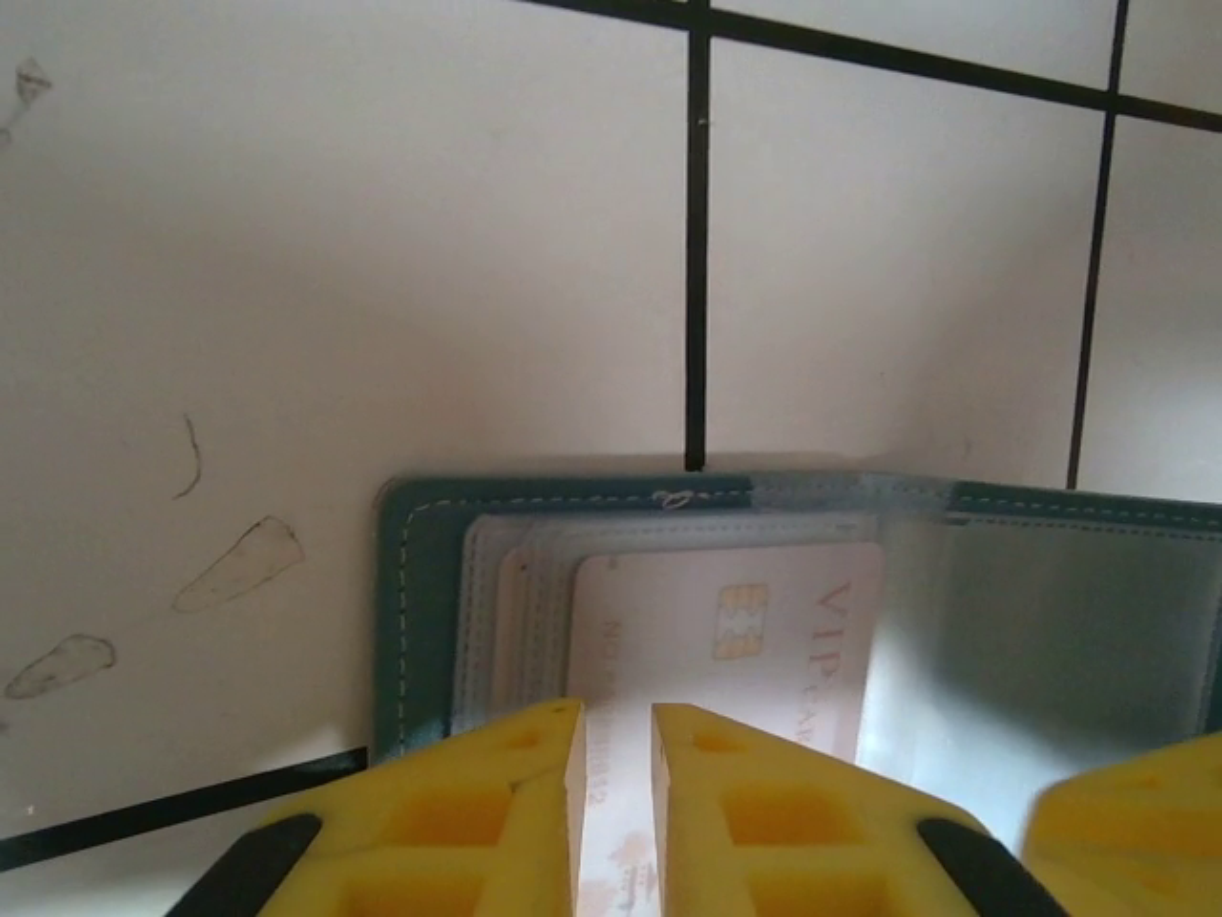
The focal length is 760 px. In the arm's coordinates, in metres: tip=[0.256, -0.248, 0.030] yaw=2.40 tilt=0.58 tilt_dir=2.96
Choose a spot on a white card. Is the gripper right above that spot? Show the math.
White card: at (753, 635)
Spot straight below the gripper: (578, 701)
Error right in the image: about 0.028 m
Error up in the image: about 0.005 m
Image right, in the arm's axes = (cos(yaw), sin(yaw)) = (cos(2.40), sin(2.40)) = (-0.737, 0.675)
Image up, in the arm's axes = (-sin(yaw), cos(yaw)) = (-0.675, -0.737)
Move = error right * image right + error up * image up = 0.028 * (-0.737, 0.675) + 0.005 * (-0.675, -0.737) = (-0.024, 0.015) m
Target = tip + move = (0.256, -0.248) + (-0.024, 0.015) = (0.232, -0.233) m
Distance to move = sqrt((-0.024)^2 + 0.015^2) = 0.028 m
Lined up (within 0.02 m)? 0.028 >= 0.02, so no
